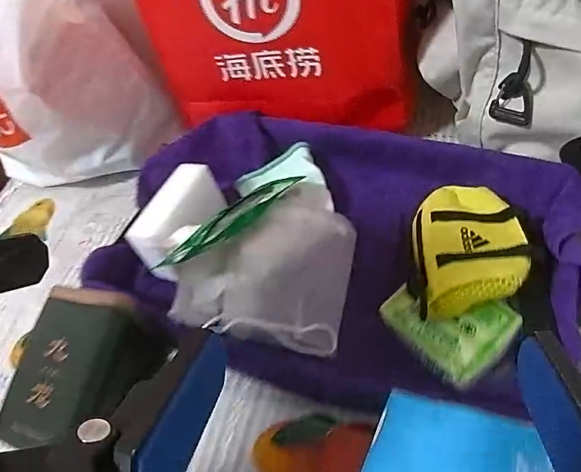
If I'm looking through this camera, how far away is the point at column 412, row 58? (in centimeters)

It's roughly 37 cm from the lens.

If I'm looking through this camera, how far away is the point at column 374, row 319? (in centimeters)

It's roughly 30 cm from the lens.

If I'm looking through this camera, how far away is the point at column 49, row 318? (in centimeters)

It's roughly 29 cm from the lens.

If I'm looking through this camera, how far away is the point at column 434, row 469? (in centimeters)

It's roughly 19 cm from the lens.

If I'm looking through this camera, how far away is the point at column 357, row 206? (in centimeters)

It's roughly 37 cm from the lens.

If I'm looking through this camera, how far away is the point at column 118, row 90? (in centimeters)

It's roughly 43 cm from the lens.

